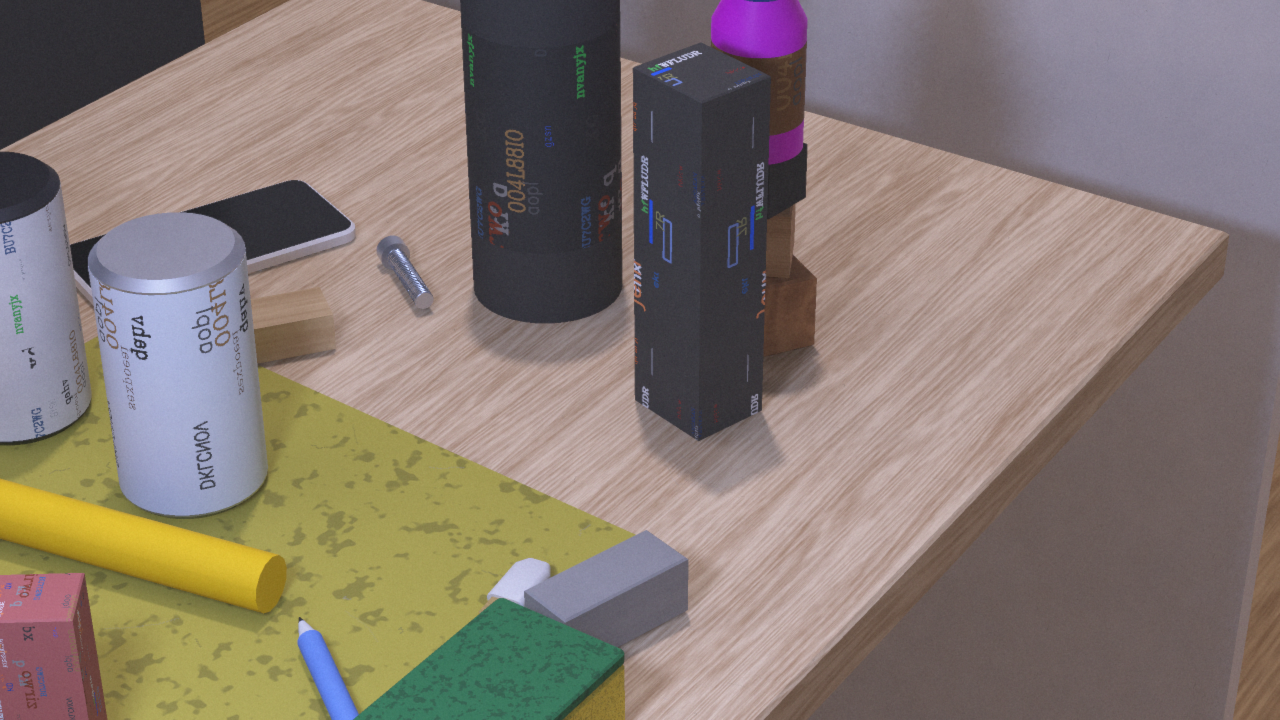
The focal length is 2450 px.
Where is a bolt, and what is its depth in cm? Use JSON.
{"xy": [404, 269], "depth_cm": 124.2}
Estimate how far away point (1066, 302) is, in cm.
123.5
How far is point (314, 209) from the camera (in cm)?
130.3
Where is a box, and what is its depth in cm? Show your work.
Location: (700, 237)
Endpoints: (702, 43), (702, 438)
Span in pixels = 438 − 43 = 395 px
Real span ≈ 18.2 cm
Depth = focal length × real span / span in pixels = 2450 × 18.2 / 395 = 112.9 cm
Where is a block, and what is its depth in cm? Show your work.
Location: (617, 590)
Endpoints: (593, 556), (633, 637)
Span in pixels = √((633 − 593)² + (637 − 556)²) = 90 px
Real span ≈ 3.7 cm
Depth = focal length × real span / span in pixels = 2450 × 3.7 / 90 = 100.7 cm
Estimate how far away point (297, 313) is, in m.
1.19
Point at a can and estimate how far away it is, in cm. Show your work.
Location: (179, 363)
Endpoints: (161, 213), (195, 518)
Span in pixels = √((195 − 161)² + (518 − 213)²) = 307 px
Real span ≈ 13.4 cm
Depth = focal length × real span / span in pixels = 2450 × 13.4 / 307 = 106.9 cm
